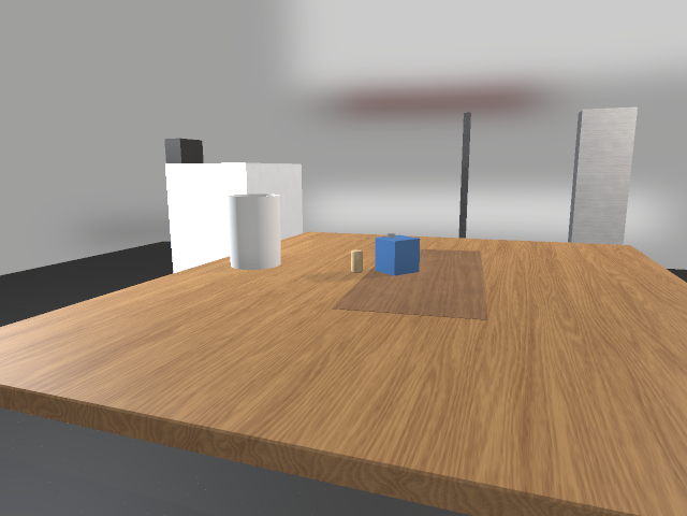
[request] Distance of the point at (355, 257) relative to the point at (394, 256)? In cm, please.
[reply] 9 cm
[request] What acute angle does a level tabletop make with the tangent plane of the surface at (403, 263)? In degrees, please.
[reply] 90 degrees
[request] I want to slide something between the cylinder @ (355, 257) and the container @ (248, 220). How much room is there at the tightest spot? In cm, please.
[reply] 19 cm
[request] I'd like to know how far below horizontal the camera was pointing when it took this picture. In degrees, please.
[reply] 11 degrees
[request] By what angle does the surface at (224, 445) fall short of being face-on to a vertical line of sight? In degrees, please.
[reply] 90 degrees
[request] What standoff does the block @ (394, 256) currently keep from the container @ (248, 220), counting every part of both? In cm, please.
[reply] 24 cm
